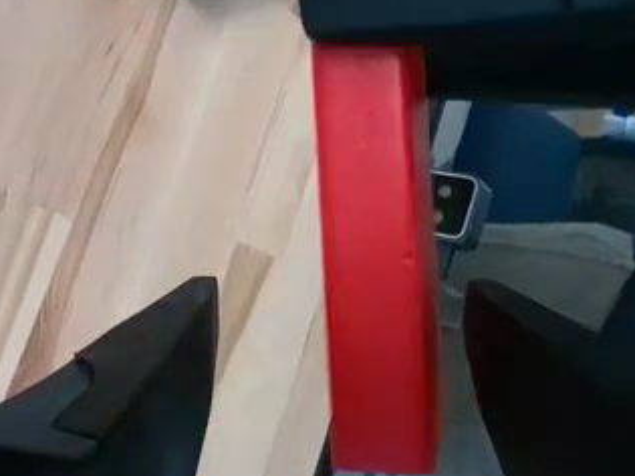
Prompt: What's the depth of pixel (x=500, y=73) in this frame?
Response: The distance from the camera to pixel (x=500, y=73) is 0.118 m.

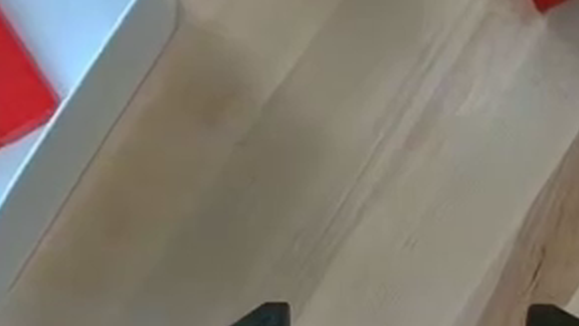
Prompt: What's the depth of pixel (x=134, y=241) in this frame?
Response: The distance from the camera to pixel (x=134, y=241) is 0.300 m.

